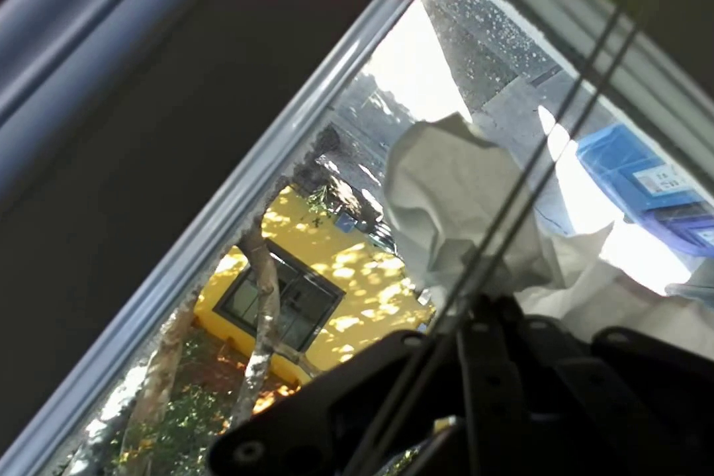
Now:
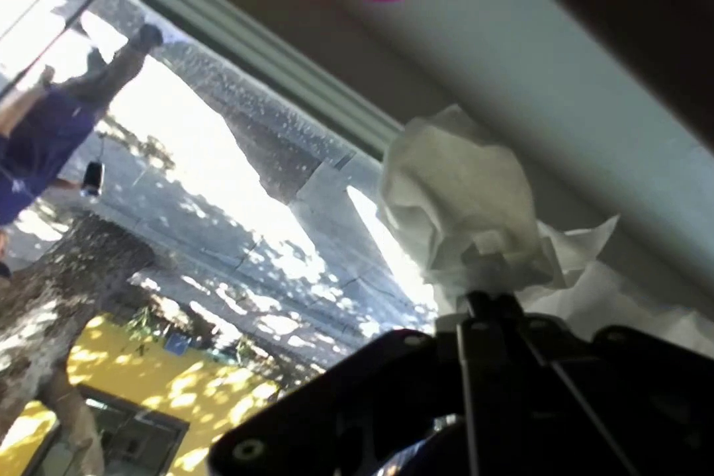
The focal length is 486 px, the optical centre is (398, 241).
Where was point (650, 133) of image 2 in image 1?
out of view
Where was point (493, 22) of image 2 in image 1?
out of view
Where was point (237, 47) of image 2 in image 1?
[642, 94]
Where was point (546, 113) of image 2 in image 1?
out of view
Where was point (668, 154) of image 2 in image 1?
out of view
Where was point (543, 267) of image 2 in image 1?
moved
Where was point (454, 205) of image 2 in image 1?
moved
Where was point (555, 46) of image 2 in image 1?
out of view
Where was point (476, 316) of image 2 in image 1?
on the gripper
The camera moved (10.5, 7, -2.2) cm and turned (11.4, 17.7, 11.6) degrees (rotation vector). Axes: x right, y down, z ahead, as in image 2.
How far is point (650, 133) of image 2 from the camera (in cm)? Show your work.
Same point in image 1: out of view, so can't triangulate
Estimated depth: about 28.9 cm
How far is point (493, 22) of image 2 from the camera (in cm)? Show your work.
Same point in image 1: out of view, so can't triangulate
Estimated depth: about 25.8 cm
